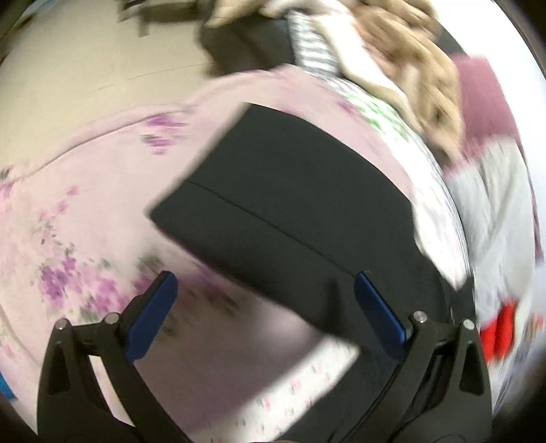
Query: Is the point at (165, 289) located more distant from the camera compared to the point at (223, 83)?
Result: No.
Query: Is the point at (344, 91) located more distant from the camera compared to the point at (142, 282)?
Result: Yes.
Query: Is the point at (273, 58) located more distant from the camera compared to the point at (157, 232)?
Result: Yes.
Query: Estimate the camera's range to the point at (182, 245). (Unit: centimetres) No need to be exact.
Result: Roughly 12 cm.
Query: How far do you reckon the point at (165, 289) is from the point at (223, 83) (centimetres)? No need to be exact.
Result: Roughly 22 cm.
